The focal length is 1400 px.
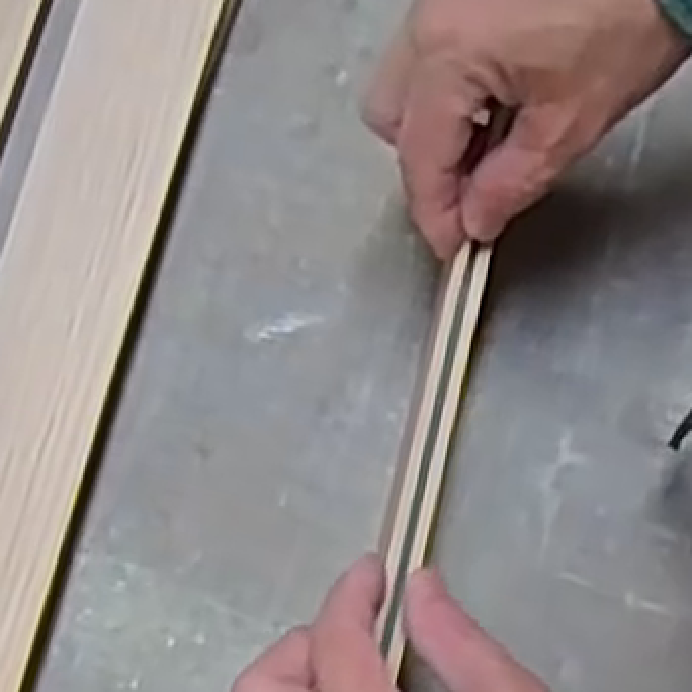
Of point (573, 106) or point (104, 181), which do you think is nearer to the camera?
point (573, 106)

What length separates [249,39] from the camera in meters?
0.585

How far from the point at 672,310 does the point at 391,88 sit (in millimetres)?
166

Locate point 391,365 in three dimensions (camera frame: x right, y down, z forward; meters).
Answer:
(0.018, 0.008, 0.556)

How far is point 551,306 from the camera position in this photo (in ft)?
1.863

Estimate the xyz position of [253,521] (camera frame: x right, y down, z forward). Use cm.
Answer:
(-3.6, 6.8, 54.4)

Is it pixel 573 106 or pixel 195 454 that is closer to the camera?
pixel 573 106

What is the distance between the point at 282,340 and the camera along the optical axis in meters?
0.557

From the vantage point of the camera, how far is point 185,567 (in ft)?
1.768

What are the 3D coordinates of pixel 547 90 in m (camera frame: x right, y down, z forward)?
(0.061, -0.078, 0.441)

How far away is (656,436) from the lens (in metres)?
0.558

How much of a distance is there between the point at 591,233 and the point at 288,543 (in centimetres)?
17.3

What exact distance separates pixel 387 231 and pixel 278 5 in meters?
0.107

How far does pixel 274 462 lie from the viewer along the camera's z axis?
1.800ft

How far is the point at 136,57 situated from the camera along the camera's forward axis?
1.843 ft

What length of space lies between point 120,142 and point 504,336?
170mm

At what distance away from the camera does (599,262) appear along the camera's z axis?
1.876ft

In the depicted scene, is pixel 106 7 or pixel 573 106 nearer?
pixel 573 106

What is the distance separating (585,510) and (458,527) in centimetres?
4.9

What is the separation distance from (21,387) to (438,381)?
0.517 feet

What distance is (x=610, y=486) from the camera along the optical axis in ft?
1.803
